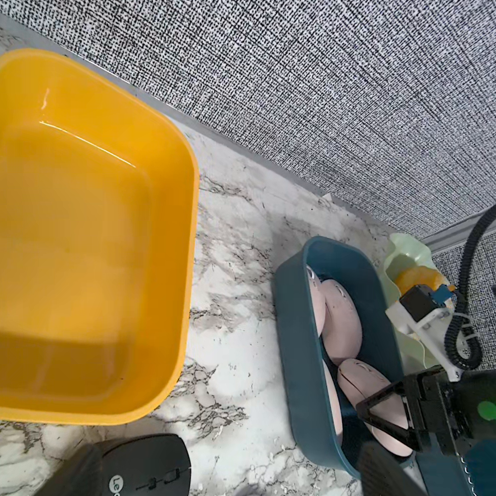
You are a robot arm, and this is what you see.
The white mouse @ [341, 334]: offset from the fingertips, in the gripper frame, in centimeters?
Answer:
right 14.1 cm; down 15.7 cm; forward 26.3 cm
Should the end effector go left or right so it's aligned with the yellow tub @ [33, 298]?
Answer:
left
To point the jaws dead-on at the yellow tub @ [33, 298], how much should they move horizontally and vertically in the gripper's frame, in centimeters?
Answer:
left 13.9 cm; down 3.9 cm
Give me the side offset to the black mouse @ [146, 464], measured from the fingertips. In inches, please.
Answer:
left 2.1 in
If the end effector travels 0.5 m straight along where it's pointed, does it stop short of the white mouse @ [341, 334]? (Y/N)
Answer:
N
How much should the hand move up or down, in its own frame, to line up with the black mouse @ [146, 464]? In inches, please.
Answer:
down 5.1 in
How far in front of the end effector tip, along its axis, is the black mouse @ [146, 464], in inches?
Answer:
3.4 in
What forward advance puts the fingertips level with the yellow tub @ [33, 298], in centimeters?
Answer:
14.6 cm
